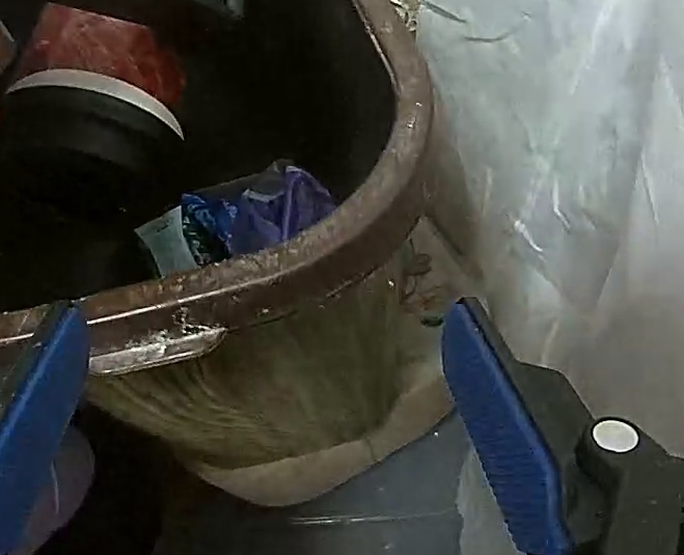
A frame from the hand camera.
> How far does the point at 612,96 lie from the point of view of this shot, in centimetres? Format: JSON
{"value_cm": 26.6}
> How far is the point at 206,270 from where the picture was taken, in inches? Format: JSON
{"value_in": 6.8}
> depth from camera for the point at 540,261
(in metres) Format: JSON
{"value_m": 0.395}
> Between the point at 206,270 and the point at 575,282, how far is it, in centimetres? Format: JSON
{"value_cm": 24.9}
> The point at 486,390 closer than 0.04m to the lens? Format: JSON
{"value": false}
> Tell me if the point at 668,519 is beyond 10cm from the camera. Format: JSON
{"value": false}
